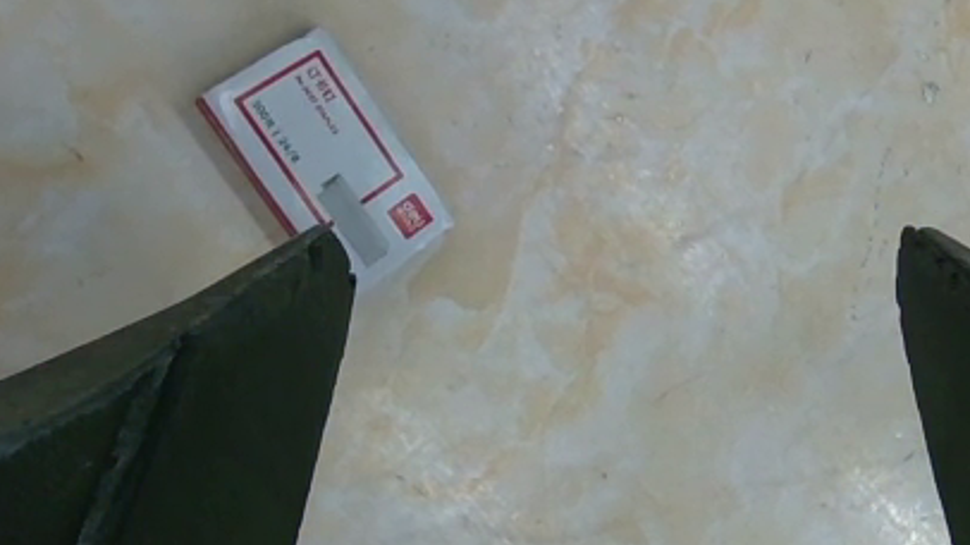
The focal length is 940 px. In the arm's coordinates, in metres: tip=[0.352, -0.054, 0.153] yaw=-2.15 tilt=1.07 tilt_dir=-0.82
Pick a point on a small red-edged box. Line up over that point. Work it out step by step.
Small red-edged box: pixel (323, 156)
Spot straight below the gripper: (443, 264)
Offset right in the image: about -0.037 m
Offset up in the image: about 0.029 m
Image right, in the arm's axes = (cos(yaw), sin(yaw)) = (cos(-2.15), sin(-2.15)) = (-0.547, -0.837)
Image up, in the arm's axes = (-sin(yaw), cos(yaw)) = (0.837, -0.547)
Move = offset right * image right + offset up * image up = -0.037 * (-0.547, -0.837) + 0.029 * (0.837, -0.547) = (0.045, 0.015) m
New position = tip + move = (0.352, -0.054) + (0.045, 0.015) = (0.397, -0.039) m
Distance to move = sqrt(0.045^2 + 0.015^2) = 0.047 m
Lined up to begin with (within 0.02 m)? 0.047 >= 0.02, so no
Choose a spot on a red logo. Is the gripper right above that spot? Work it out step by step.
Red logo: pixel (407, 216)
Spot straight below the gripper: (443, 264)
Offset right in the image: about -0.013 m
Offset up in the image: about 0.013 m
Image right, in the arm's axes = (cos(yaw), sin(yaw)) = (cos(-2.15), sin(-2.15)) = (-0.547, -0.837)
Image up, in the arm's axes = (-sin(yaw), cos(yaw)) = (0.837, -0.547)
Move = offset right * image right + offset up * image up = -0.013 * (-0.547, -0.837) + 0.013 * (0.837, -0.547) = (0.018, 0.004) m
New position = tip + move = (0.352, -0.054) + (0.018, 0.004) = (0.370, -0.050) m
Distance to move = sqrt(0.018^2 + 0.004^2) = 0.018 m
Lined up (within 0.02 m)? 0.018 < 0.02, so yes
